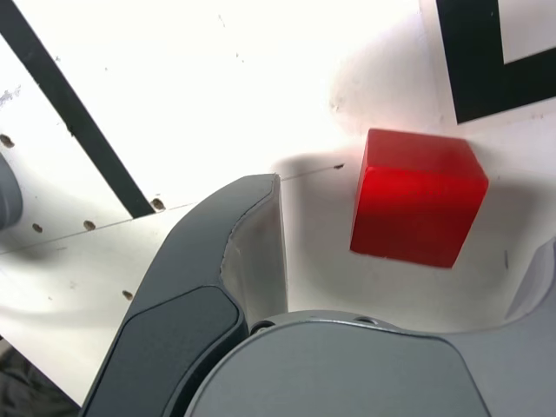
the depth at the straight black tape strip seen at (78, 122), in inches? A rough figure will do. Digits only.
7
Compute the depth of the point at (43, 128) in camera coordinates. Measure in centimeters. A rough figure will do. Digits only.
20
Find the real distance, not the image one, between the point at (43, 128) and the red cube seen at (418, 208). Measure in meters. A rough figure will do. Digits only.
0.21
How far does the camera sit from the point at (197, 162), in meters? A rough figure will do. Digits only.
0.18
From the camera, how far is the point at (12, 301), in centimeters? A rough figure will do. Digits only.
32
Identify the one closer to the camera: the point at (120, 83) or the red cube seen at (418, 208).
red cube seen at (418, 208)
